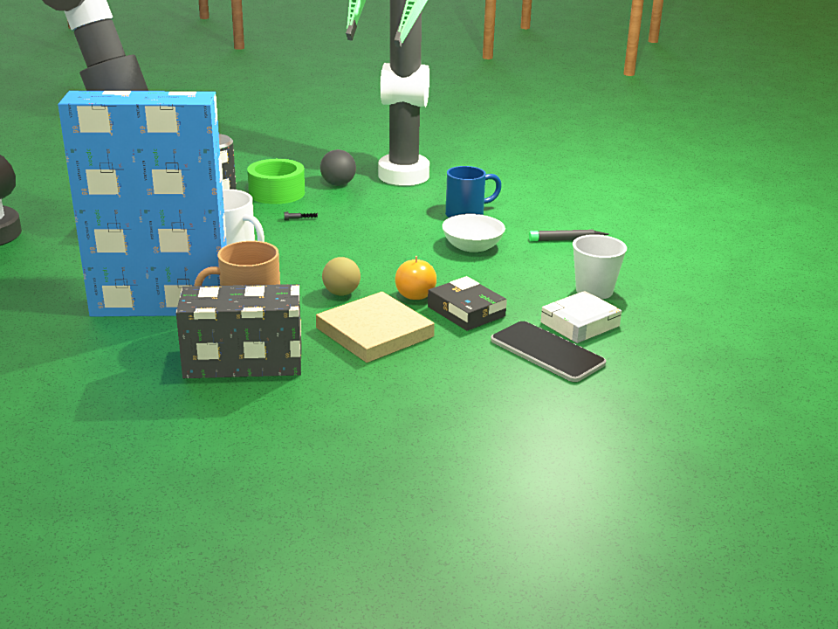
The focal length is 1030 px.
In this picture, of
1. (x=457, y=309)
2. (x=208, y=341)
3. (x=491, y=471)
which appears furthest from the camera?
(x=457, y=309)

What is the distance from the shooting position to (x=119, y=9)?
3.163 meters

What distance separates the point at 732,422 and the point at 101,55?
100.5 cm

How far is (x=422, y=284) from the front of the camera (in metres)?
1.488

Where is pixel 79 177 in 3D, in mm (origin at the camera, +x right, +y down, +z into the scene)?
(-447, -180, 1354)

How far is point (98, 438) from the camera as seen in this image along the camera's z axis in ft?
3.927

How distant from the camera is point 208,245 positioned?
1411 millimetres

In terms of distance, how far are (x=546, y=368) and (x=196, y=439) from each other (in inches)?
18.10

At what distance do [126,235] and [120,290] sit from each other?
0.086 m

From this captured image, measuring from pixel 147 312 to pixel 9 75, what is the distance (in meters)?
1.345

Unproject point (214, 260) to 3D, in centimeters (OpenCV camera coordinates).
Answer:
(-28.4, -7.4, 142.2)

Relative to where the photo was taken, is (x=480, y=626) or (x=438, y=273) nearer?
(x=480, y=626)

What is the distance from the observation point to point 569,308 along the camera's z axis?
1451 mm

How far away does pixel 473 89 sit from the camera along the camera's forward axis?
2487 millimetres

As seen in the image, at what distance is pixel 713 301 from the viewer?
1.536 meters

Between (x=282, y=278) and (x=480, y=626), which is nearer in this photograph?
(x=480, y=626)

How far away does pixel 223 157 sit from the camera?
1780 mm
